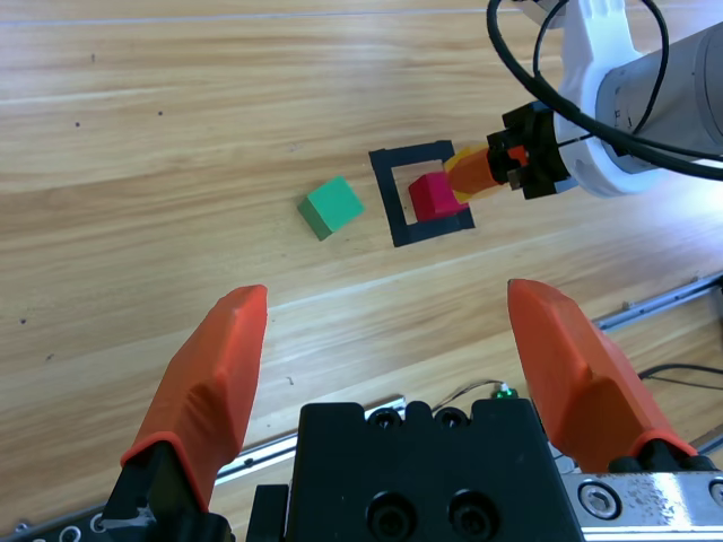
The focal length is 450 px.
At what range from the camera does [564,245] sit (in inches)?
20.93

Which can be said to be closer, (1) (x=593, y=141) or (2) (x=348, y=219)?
(1) (x=593, y=141)

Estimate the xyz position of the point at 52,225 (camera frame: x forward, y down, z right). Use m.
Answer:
(0.357, -0.040, -0.250)

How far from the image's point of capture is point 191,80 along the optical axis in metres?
0.41

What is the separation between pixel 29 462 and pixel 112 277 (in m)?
0.15

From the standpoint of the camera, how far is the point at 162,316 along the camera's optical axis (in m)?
0.38

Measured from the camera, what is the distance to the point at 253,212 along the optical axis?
0.41 meters

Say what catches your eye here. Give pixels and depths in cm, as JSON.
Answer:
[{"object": "red cube", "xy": [432, 195], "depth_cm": 43.2}, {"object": "yellow cube", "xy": [462, 195], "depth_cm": 39.7}, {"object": "teal-green cube", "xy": [331, 207], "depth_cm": 39.6}, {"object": "dark tape square", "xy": [391, 198], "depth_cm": 46.2}, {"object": "metal rail", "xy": [667, 303], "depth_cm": 56.9}]

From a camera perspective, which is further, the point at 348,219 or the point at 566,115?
the point at 348,219

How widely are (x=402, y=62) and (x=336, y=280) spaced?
0.26 meters

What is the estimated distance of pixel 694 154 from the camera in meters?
0.22

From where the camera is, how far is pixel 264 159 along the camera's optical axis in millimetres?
422

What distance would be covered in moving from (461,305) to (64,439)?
0.37 metres

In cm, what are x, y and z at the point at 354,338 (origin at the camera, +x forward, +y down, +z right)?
(43.0, 6.2, -0.6)

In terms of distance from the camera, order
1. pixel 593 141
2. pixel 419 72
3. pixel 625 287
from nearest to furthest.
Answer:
pixel 593 141
pixel 419 72
pixel 625 287

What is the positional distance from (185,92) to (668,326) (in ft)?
2.07

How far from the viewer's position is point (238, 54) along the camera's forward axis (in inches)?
16.83

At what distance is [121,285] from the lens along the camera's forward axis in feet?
1.21
